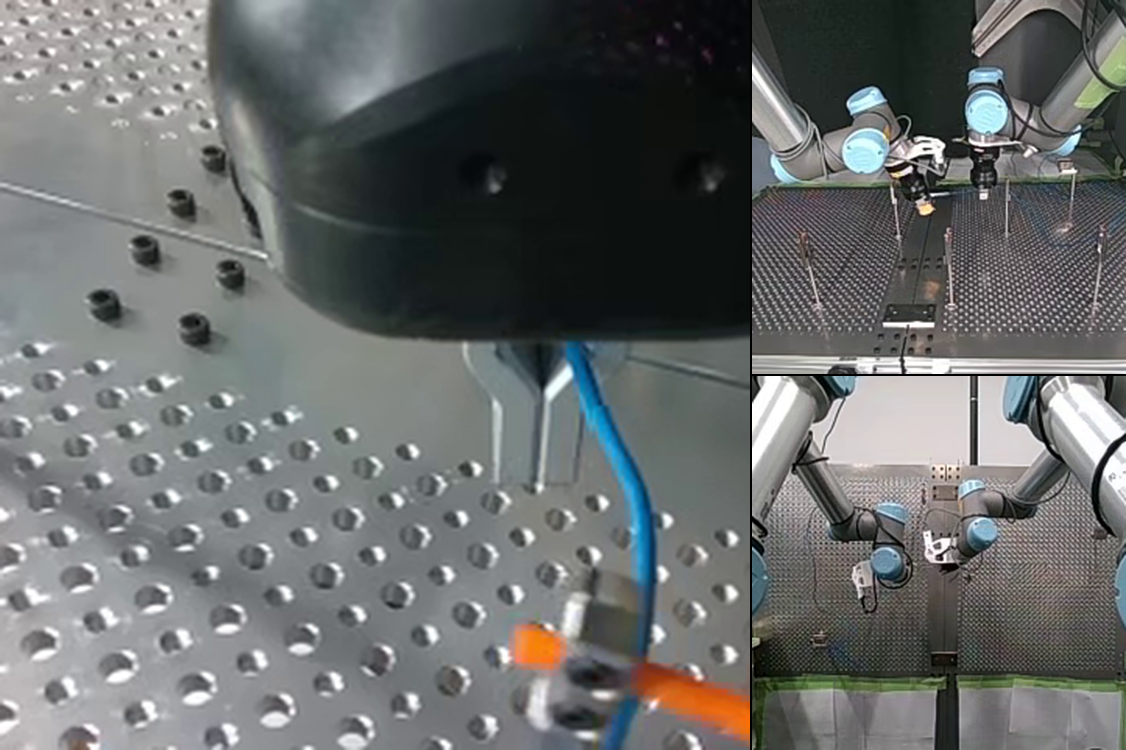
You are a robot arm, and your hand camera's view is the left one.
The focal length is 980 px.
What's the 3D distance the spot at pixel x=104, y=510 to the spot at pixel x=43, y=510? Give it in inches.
~0.6 in
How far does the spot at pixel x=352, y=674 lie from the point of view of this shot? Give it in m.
Depth: 0.248 m.
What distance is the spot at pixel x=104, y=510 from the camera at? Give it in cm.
About 27.8 cm from the camera.
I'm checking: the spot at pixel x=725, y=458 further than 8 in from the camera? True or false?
True
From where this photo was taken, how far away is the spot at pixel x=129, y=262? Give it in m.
I'd estimate 0.349 m.
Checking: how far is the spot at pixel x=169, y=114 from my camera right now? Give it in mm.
414 mm from the camera.
